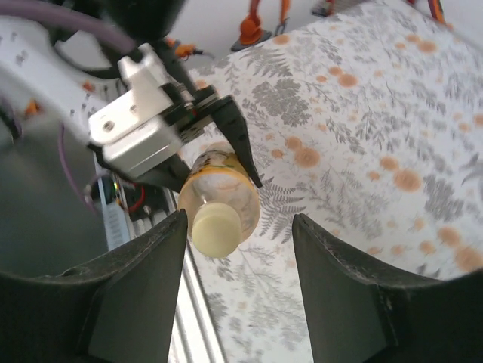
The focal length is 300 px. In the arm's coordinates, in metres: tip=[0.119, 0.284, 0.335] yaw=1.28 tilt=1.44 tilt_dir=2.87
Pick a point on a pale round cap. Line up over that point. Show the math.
Pale round cap: pixel (216, 222)
Where the gripper would land: (279, 317)
Gap right in the picture ≈ -0.019 m
Gap up in the picture ≈ 0.010 m
Picture right, in the arm's axes = (cos(yaw), sin(yaw)) = (cos(1.28), sin(1.28)) = (0.287, 0.958)
Picture up, in the arm's axes = (-sin(yaw), cos(yaw)) = (-0.958, 0.287)
Move = gap right · picture right + gap up · picture up = -0.019 · (0.287, 0.958) + 0.010 · (-0.958, 0.287) = (-0.015, -0.015) m
Goal = tip + move = (0.119, 0.284) + (-0.015, -0.015) = (0.104, 0.269) m
Distance to move = √((-0.015)² + (-0.015)²) = 0.021 m
Lined up already (within 0.02 m)? 0.021 ≥ 0.02, so no
